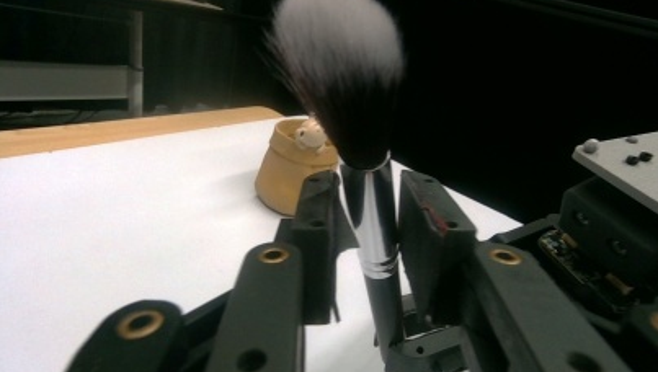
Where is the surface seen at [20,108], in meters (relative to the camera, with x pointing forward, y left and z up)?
(1.656, 1.445, 0.364)

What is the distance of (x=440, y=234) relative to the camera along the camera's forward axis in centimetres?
7.2

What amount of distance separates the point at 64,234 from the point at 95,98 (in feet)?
5.25

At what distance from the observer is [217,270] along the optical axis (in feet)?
0.89

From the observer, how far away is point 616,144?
0.15m

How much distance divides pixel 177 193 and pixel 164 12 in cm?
102.9

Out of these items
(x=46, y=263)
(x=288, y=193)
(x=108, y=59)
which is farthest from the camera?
(x=108, y=59)

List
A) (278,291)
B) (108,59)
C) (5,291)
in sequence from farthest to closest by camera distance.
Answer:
(108,59) → (5,291) → (278,291)

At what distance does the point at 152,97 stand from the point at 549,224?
2007mm

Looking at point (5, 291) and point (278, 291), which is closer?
point (278, 291)

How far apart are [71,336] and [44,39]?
1653 mm

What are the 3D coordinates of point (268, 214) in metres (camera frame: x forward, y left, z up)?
(0.351, 0.060, -0.028)

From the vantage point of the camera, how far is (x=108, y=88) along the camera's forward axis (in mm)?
1580

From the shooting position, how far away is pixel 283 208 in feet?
1.14

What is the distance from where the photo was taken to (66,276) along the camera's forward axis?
0.763 ft

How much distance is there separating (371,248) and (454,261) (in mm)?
24

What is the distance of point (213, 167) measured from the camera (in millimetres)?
404

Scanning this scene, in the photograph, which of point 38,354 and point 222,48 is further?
point 222,48

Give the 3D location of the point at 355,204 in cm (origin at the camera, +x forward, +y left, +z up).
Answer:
(8.6, -0.6, -0.5)

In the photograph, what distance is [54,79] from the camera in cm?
142.8

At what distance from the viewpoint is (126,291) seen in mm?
235

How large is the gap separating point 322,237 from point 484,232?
0.41 meters
